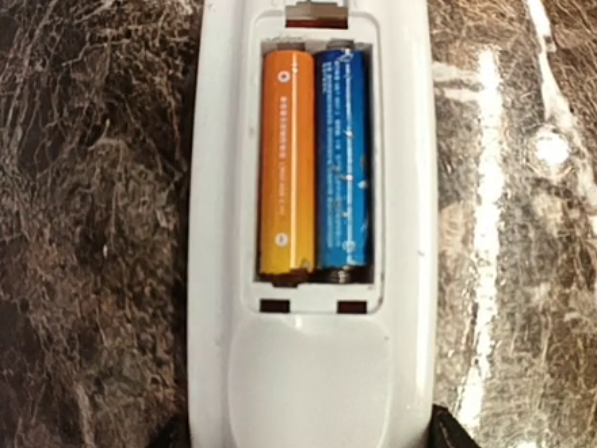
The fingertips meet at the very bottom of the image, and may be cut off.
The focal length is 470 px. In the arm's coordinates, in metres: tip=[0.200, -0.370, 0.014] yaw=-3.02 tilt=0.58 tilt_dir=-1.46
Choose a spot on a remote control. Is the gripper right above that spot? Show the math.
Remote control: pixel (310, 376)
Where the gripper would land: (309, 434)
Gap right in the image ≈ 0.000 m
Gap up in the image ≈ 0.018 m
Image right, in the arm's axes = (cos(yaw), sin(yaw)) = (cos(-3.02), sin(-3.02)) = (-0.993, -0.121)
Image up, in the arm's axes = (-sin(yaw), cos(yaw)) = (0.121, -0.993)
Move = gap right × image right + gap up × image up = 0.000 × (-0.993, -0.121) + 0.018 × (0.121, -0.993) = (0.002, -0.018) m
Goal = tip + move = (0.200, -0.370) + (0.002, -0.018) = (0.202, -0.388) m
Distance to move = √(0.002² + (-0.018)²) = 0.018 m
Lined up (within 0.02 m)? 0.018 < 0.02, so yes
